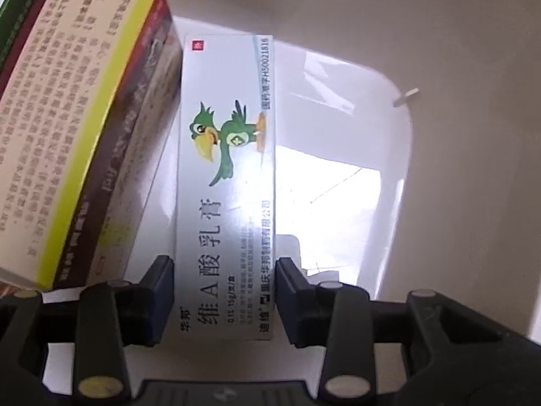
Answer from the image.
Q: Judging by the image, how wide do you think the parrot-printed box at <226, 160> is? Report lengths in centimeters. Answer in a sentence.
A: The estimated width of the parrot-printed box at <226, 160> is 3.5 centimeters.
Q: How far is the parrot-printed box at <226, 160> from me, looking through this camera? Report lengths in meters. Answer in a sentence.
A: The distance from the camera to the parrot-printed box at <226, 160> is 0.152 meters.
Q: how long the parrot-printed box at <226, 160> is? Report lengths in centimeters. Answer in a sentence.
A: Tip to tip, the parrot-printed box at <226, 160> measures about 11.6 centimeters.
